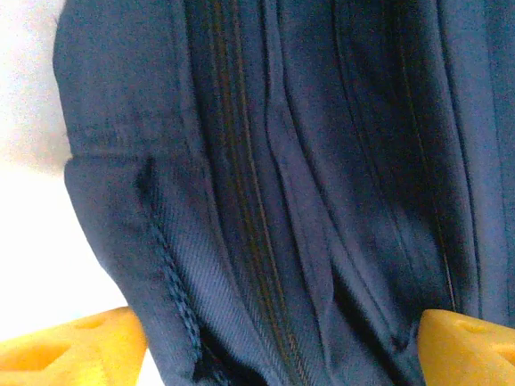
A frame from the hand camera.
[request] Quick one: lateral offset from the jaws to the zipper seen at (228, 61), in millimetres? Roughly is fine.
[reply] 12 mm left.
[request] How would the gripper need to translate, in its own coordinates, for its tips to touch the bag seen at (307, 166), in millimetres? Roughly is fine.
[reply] 6 mm right, then 40 mm up, then 14 mm forward.
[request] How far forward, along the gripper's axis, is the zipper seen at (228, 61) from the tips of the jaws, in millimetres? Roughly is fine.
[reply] 16 mm.
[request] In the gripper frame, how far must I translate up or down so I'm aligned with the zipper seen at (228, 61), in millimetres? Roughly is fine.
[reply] 65 mm up.
